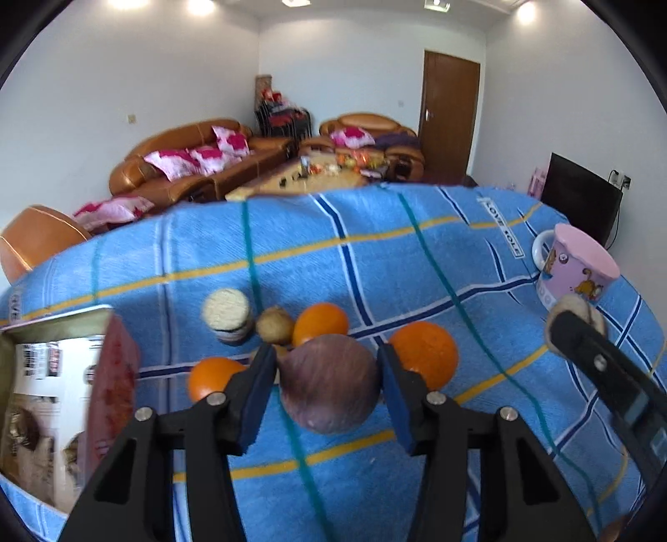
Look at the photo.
From the blue checked cloth at 417,267, how far is the small brown fruit at 274,325?
Approximately 0.135 m.
From point 277,80, how far is the round purple-brown fruit at 329,382?
Approximately 4.532 m.
From point 398,88, how far is point 468,354?
Approximately 4.146 m.
From point 159,192, how far is point 284,186?
Approximately 0.911 m.
From point 141,452, how far is point 303,504?
Approximately 0.093 m.
